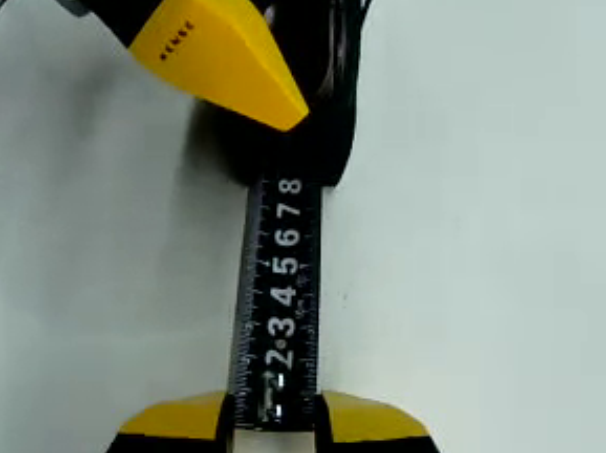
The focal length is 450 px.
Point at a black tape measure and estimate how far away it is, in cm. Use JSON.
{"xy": [275, 368], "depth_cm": 11.4}
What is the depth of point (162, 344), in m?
0.138
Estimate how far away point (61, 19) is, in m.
0.249
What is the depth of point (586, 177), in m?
0.158
